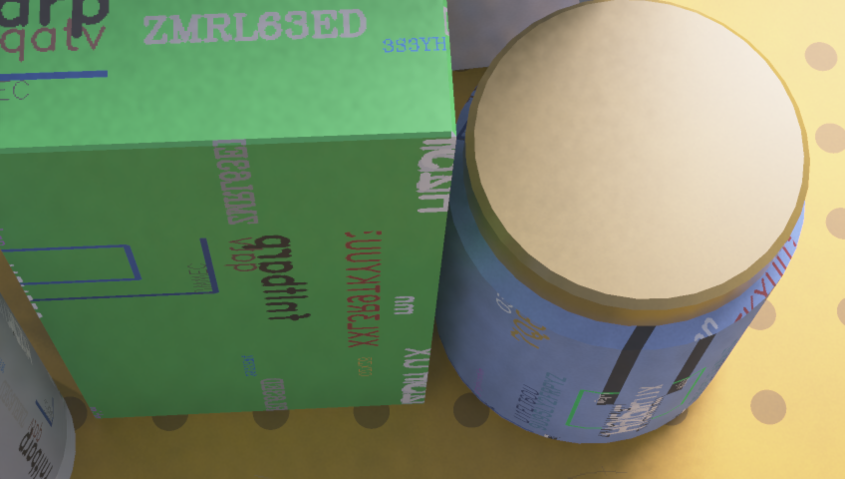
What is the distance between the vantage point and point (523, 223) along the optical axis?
36.7 centimetres

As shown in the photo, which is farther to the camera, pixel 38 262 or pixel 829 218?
pixel 829 218

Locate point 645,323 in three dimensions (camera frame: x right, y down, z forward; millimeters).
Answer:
(52, 20, 371)

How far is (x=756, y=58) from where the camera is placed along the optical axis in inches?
15.18

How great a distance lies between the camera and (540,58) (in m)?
0.384

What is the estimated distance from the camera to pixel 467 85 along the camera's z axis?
1.654 ft

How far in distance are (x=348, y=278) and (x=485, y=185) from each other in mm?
39

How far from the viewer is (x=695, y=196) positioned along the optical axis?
37.1cm

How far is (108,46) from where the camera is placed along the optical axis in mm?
305

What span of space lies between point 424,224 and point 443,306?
0.105 metres

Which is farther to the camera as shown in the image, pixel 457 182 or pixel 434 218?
pixel 457 182

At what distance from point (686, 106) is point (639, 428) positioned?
4.26 inches

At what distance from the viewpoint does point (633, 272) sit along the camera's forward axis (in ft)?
1.192

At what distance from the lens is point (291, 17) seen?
1.012 feet

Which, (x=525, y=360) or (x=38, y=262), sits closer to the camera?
(x=38, y=262)

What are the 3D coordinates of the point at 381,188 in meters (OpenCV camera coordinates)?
(-0.008, -0.010, 0.321)

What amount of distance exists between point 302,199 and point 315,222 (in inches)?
0.49
